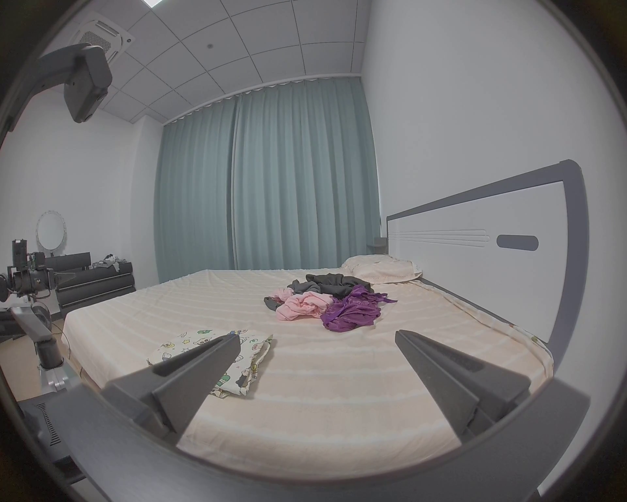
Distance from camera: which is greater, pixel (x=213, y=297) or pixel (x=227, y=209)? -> pixel (x=227, y=209)
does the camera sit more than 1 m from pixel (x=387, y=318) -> no
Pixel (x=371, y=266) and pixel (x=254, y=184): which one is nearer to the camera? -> pixel (x=371, y=266)
